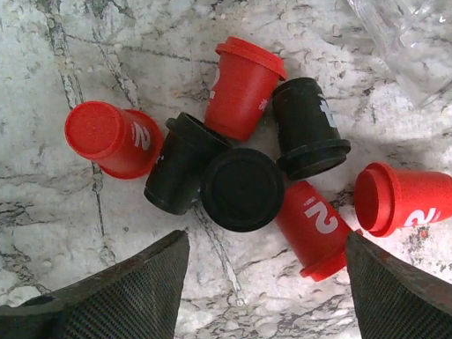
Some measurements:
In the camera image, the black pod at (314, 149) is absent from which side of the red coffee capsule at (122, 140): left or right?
Left.
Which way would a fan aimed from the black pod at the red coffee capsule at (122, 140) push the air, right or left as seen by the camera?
Left.
